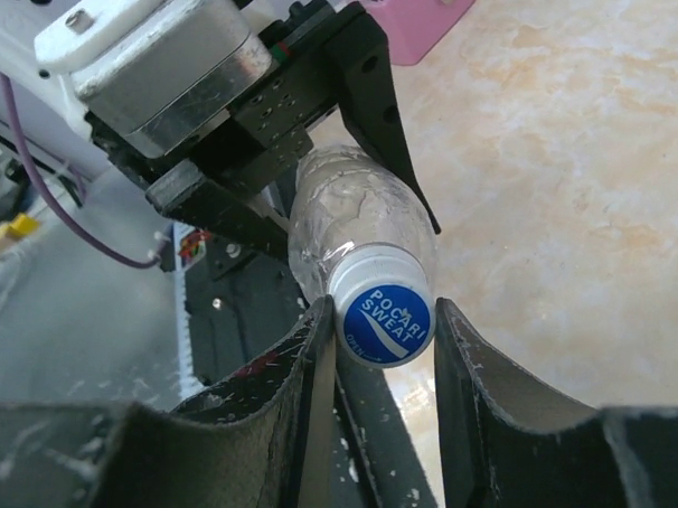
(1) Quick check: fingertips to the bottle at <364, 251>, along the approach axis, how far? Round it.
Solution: 0.01m
